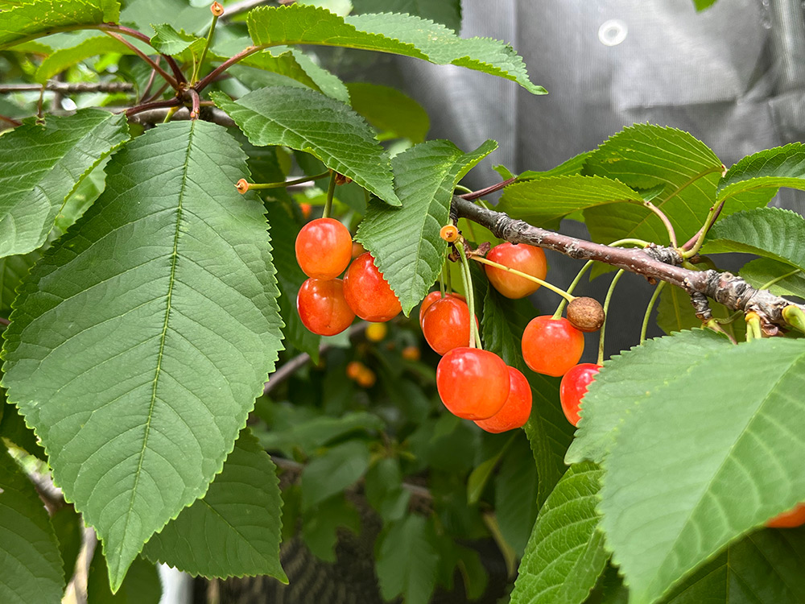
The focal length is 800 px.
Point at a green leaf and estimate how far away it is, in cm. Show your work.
Location: (313, 133)
Edge pixels: (212, 94), (390, 171)
Size in the image = sqrt((390 - 212)^2 + (171 - 94)^2) = 194 px
Actual size: about 6.6 cm
Depth = focal length * actual size / size in the image = 800 * 6.6 / 194 = 27.2 cm
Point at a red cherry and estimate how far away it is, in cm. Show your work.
Location: (472, 382)
Edge pixels: (442, 357), (501, 407)
Size in the image = sqrt((501 - 442)^2 + (407 - 357)^2) = 77 px
Actual size: about 2.3 cm
Depth = focal length * actual size / size in the image = 800 * 2.3 / 77 = 23.9 cm
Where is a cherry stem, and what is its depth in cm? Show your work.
Location: (526, 276)
Edge pixels: (473, 255), (575, 297)
Size in the image = sqrt((575 - 473)^2 + (297 - 255)^2) = 110 px
Actual size: about 3.5 cm
Depth = focal length * actual size / size in the image = 800 * 3.5 / 110 = 25.5 cm
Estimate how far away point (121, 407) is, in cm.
22.8
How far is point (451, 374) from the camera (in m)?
0.242
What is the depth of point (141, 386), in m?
0.231
